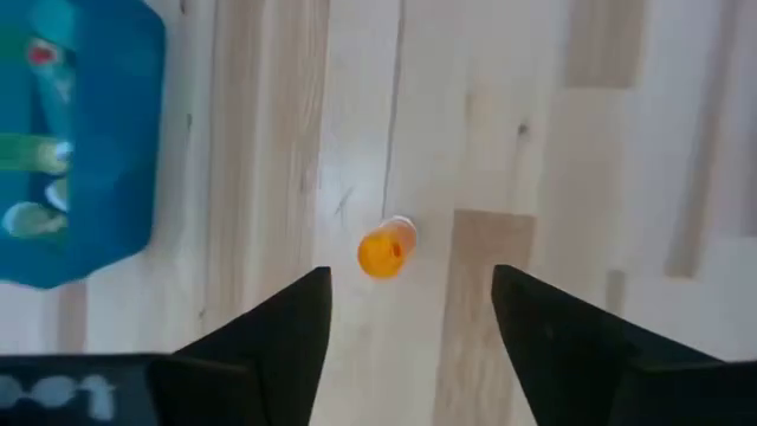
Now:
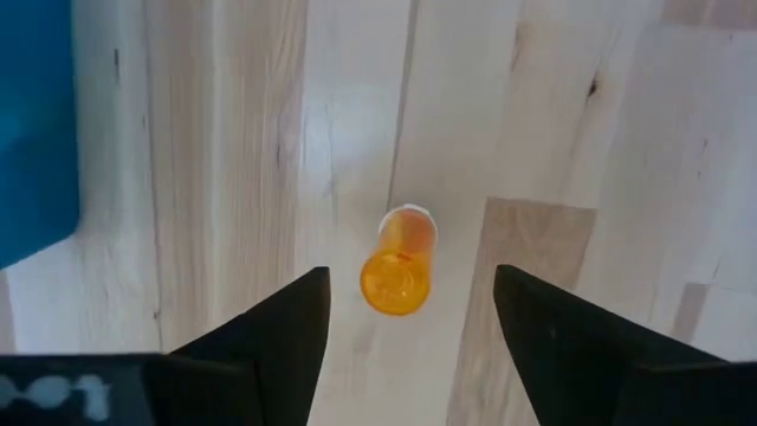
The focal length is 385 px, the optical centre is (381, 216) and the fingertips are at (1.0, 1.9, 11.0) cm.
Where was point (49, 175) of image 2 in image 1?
[137, 202]
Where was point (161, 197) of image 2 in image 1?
[213, 219]
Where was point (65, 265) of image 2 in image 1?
[134, 276]
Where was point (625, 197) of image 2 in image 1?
[555, 206]
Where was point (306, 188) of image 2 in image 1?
[322, 211]
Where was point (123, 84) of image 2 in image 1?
[192, 138]
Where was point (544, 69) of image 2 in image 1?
[488, 117]
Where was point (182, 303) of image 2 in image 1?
[223, 304]
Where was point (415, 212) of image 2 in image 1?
[402, 222]
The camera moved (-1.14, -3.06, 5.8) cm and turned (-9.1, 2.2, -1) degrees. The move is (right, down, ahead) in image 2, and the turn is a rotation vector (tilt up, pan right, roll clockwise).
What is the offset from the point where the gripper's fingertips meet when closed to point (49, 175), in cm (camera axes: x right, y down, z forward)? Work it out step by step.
In image 1: (137, 202)
Lens distortion: small
With the camera's turn undone = (137, 202) rotated by (9.1, -2.2, 1) degrees = (111, 134)
Disparity in x = 111 - 49 = 62 px
Pixels from centre = 111 - 381 = -270 px
Depth = (focal length · move right - pixels from centre · move ahead) / disparity = (385 · (-1.14) - (-270) · 5.8) / 62 = (-438.9 - (-1566)) / 62 = 1127.1 / 62 = 18.2 cm
Right of the camera ≈ -16.0 cm
Down from the camera ≈ -2.0 cm
Offset = (right, down, depth) - fingertips = (-16.0, -2.0, 18.2) - (1.0, 1.9, 11.0) = (-17.0, -3.9, 7.2) cm
Would the fingertips close on that exact spot? no
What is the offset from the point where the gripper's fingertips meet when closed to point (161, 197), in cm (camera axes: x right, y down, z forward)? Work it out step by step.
In image 1: (213, 219)
Lens distortion: small
With the camera's turn undone = (213, 219) rotated by (9.1, -2.2, 1) degrees = (193, 154)
Disparity in y = 154 - 197 = -43 px
Pixels from centre = 154 - 216 = -62 px
Depth = (focal length · move down - pixels from centre · move ahead) / disparity = (385 · (-3.06) - (-62) · 5.8) / (-43) = (-1178.1 - (-359.6)) / (-43) = -818.5 / (-43) = 19.0 cm
Right of the camera = (x - centre x) · depth / focal length = (161 - 381) · 19.0 / 385 = -10.9 cm
Down from the camera = (y - centre y) · depth / focal length = (197 - 216) · 19.0 / 385 = -0.9 cm
Offset = (right, down, depth) - fingertips = (-10.9, -0.9, 19.0) - (1.0, 1.9, 11.0) = (-11.9, -2.8, 8.0) cm
Would the fingertips close on that exact spot? no
